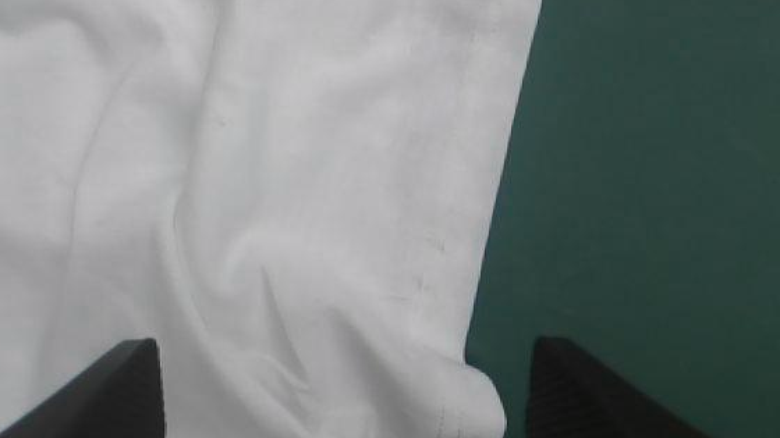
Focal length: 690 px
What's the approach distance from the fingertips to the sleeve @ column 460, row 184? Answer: About 139 mm, forward only.
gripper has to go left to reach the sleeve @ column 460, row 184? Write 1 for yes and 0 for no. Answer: 0
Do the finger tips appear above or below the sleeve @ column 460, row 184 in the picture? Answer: The finger tips appear below the sleeve @ column 460, row 184 in the picture.
